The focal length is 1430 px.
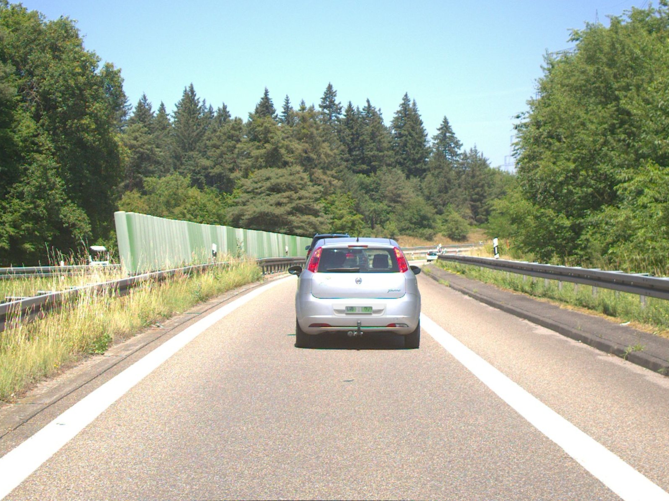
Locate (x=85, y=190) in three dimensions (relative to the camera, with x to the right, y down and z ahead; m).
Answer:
(-12.97, -3.11, 74.41)

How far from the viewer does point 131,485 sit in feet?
28.5

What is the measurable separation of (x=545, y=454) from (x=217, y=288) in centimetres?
2371

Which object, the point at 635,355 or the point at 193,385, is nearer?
the point at 193,385

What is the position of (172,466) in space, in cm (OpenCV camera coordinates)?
(-108, 143, 951)

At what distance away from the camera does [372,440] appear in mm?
10700

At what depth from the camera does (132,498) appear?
825cm

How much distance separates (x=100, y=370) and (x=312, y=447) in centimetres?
612

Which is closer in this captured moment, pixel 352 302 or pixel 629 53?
pixel 352 302

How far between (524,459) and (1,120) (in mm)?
66705

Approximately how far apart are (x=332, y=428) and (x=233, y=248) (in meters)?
36.2

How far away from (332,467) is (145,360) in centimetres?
809

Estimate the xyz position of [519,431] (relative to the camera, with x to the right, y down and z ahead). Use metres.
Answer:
(1.45, 1.41, 11.22)

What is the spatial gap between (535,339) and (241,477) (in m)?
12.9

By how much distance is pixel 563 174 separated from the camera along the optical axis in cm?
5359

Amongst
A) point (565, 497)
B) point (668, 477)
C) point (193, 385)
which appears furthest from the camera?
point (193, 385)

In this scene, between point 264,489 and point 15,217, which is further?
point 15,217

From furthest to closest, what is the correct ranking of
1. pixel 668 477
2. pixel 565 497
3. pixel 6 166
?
1. pixel 6 166
2. pixel 668 477
3. pixel 565 497

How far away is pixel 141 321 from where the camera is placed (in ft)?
70.5

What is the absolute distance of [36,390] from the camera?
526 inches

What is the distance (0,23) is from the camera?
7083cm

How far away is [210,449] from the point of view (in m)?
10.2

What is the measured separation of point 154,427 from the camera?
11209mm
